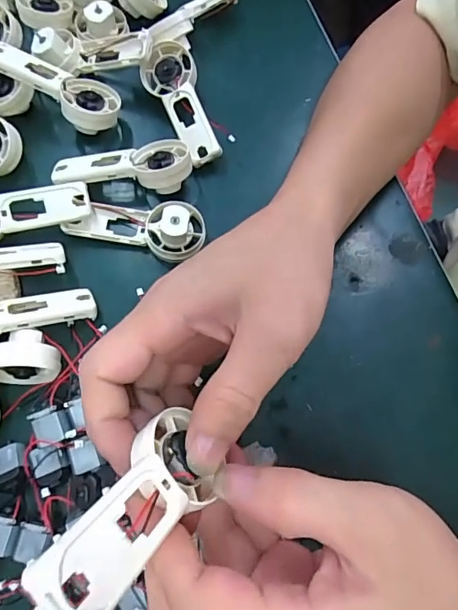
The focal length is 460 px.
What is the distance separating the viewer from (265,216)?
21.3cm

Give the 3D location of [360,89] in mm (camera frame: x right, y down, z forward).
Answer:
(79, -130, 266)

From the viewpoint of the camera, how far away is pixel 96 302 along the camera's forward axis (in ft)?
0.979

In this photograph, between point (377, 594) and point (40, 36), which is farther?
point (40, 36)

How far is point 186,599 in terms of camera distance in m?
0.159

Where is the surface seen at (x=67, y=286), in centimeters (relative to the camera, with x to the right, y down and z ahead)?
(-10.2, -1.3, 29.8)

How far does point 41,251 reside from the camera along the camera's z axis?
0.968 ft

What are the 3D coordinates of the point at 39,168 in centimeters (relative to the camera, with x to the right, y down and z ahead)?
(-13.9, -10.3, 34.2)

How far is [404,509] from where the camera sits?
16.9 cm

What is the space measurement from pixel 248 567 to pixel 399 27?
0.324 m

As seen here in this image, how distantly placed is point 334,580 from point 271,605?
0.077 ft

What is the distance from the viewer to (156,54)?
33.4cm

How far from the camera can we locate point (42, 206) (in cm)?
29.9

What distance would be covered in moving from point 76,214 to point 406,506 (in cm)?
24.9

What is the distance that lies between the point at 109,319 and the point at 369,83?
0.215 metres

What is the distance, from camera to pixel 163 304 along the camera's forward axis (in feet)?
0.598

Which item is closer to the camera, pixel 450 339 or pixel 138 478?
pixel 138 478

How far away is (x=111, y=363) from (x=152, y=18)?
311 mm

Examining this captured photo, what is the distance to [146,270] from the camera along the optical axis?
31.2 cm

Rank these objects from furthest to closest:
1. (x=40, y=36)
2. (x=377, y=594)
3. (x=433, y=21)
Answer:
1. (x=40, y=36)
2. (x=433, y=21)
3. (x=377, y=594)

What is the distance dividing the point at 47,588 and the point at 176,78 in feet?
1.033

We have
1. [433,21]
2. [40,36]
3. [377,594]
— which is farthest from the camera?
[40,36]

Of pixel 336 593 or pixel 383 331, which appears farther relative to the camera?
pixel 383 331
